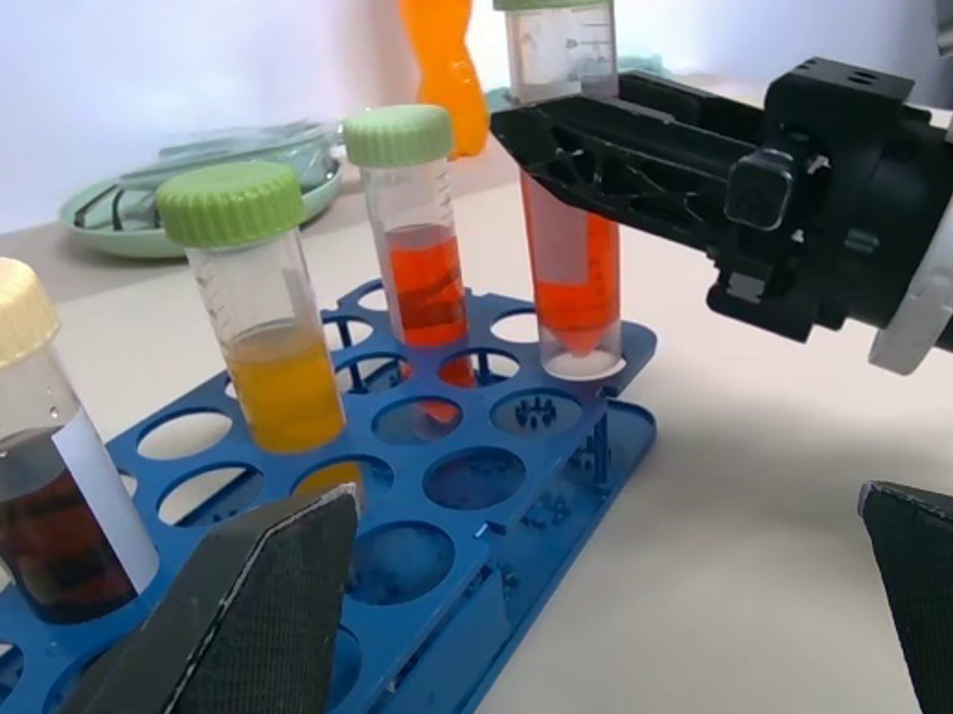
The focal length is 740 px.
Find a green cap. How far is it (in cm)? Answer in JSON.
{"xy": [230, 203], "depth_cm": 17.0}
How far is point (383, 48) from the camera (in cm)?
65.2
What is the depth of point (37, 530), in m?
0.146
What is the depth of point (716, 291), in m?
0.196
